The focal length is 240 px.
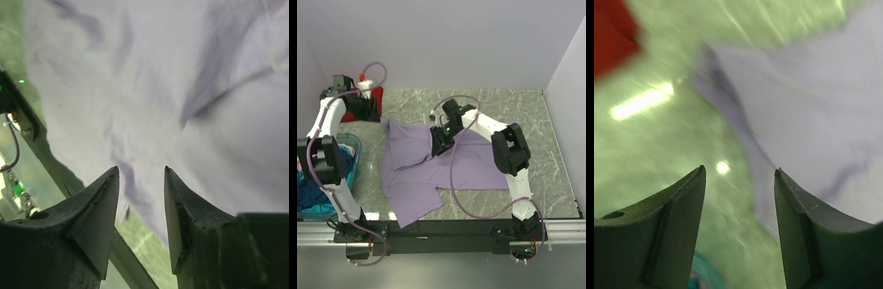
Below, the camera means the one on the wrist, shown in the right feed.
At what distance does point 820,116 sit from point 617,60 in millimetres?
238

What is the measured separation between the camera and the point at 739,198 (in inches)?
12.05

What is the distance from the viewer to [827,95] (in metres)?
0.30

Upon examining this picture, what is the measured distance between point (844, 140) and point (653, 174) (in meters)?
0.25

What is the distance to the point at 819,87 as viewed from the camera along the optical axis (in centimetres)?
29.5

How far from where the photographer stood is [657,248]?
0.08m

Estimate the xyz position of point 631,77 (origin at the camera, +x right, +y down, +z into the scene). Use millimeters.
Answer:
(-111, -69, 250)

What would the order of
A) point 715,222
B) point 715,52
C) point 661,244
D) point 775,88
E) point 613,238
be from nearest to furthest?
point 613,238 < point 661,244 < point 715,52 < point 775,88 < point 715,222

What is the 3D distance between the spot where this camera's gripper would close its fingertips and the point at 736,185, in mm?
155

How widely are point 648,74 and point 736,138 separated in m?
0.12

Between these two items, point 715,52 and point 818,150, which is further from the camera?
point 818,150

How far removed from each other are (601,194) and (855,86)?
0.34 m

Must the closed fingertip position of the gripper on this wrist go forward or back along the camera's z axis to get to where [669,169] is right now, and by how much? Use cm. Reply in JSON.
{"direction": "forward", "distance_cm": 13.0}

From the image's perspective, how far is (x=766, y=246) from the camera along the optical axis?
332mm

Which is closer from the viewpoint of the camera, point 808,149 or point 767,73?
point 767,73

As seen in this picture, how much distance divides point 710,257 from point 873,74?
33.0 centimetres

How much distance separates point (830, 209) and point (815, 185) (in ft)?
0.83

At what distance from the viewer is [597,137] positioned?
0.26 m

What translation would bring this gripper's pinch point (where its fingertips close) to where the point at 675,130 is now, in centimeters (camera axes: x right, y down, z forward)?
(-7.2, -3.5, 12.1)

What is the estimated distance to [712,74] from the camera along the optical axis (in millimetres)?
266

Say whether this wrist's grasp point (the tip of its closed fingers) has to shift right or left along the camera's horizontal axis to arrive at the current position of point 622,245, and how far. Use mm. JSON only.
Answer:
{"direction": "left", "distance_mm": 28}

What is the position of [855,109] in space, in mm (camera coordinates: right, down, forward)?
(159, -48, 312)

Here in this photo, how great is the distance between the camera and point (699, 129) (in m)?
0.28

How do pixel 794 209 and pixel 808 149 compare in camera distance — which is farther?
pixel 808 149

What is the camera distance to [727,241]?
0.32m

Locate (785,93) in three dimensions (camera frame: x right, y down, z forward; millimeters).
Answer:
(58, -62, 288)

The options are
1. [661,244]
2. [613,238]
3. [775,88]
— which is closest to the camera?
[613,238]
